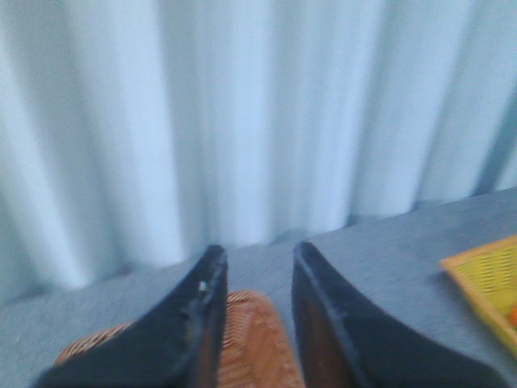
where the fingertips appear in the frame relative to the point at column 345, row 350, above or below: Above
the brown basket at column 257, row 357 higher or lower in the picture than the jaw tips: Lower
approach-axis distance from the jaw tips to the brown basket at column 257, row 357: 254 millimeters
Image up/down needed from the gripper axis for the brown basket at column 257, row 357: Down
